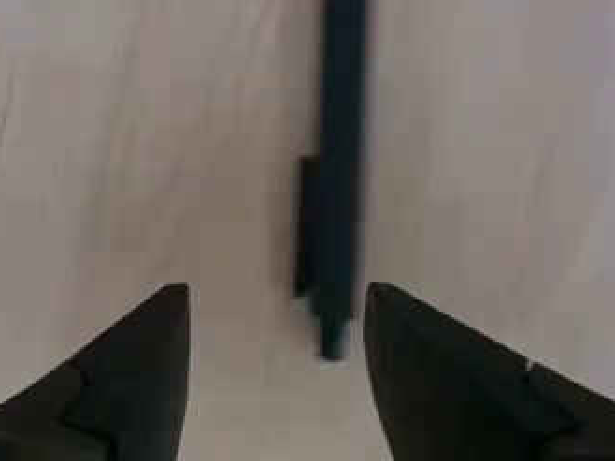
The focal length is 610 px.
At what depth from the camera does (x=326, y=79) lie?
0.127 m

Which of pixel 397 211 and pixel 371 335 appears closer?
pixel 371 335

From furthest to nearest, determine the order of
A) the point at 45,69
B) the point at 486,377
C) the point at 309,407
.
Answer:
the point at 309,407 → the point at 45,69 → the point at 486,377

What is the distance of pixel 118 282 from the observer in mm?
127

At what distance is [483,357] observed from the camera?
8.0 centimetres

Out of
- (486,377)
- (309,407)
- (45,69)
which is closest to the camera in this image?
(486,377)

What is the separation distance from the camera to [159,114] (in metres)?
0.123

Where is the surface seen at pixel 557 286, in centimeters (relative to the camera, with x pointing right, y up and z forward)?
(5.4, -1.2, 14.5)

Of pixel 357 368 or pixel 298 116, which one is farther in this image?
pixel 298 116

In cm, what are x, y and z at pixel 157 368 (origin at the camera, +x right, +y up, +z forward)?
(-1.8, -1.7, 7.2)

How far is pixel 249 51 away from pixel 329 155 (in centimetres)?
2.8

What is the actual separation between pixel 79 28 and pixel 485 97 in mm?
87

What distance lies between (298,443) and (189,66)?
0.086m

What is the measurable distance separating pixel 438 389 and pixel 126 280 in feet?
0.246

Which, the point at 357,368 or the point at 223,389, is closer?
the point at 357,368

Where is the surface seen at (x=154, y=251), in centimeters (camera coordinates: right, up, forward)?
(-3.3, -0.4, 12.7)

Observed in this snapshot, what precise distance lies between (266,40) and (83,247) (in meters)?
0.059

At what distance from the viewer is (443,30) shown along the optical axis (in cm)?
13.2

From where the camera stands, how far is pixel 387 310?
0.095m

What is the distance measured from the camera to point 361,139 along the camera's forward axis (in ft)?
0.429

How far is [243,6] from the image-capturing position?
0.406ft

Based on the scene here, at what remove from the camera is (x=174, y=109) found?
12.4 cm

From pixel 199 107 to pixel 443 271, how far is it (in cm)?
6.4
